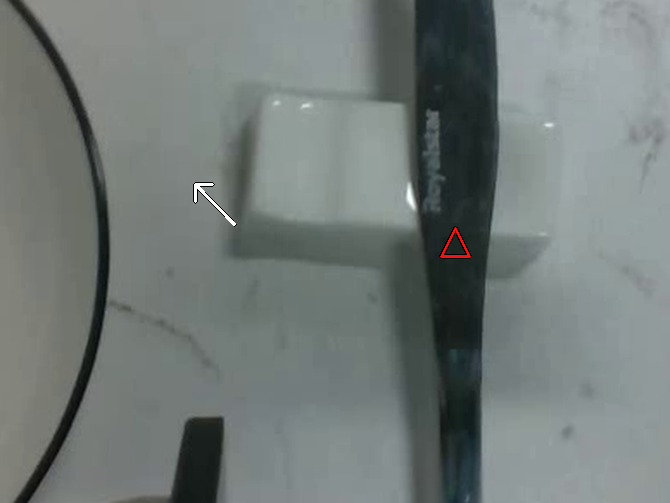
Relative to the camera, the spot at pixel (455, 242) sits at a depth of twenty-three centimetres.
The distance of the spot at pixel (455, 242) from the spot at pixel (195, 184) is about six centimetres.
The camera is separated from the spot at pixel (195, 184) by twenty-five centimetres.
